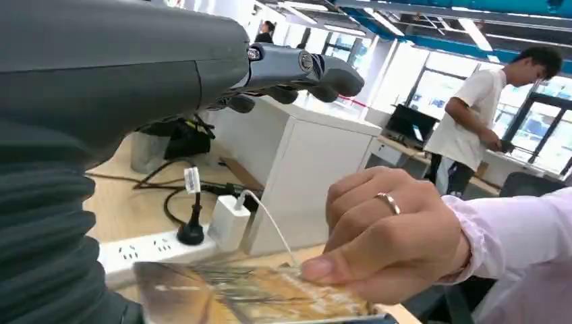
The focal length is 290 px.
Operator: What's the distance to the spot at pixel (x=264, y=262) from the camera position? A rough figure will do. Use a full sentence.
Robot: The picture puts the spot at pixel (x=264, y=262) at a depth of 17in.
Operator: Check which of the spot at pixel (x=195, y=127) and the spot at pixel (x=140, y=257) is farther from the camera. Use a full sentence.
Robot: When the spot at pixel (x=195, y=127) and the spot at pixel (x=140, y=257) are compared by camera distance, the farther is the spot at pixel (x=195, y=127).
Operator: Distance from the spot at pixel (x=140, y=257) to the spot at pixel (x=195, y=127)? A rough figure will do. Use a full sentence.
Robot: Measured in 3D, the distance from the spot at pixel (x=195, y=127) to the spot at pixel (x=140, y=257) is 18in.
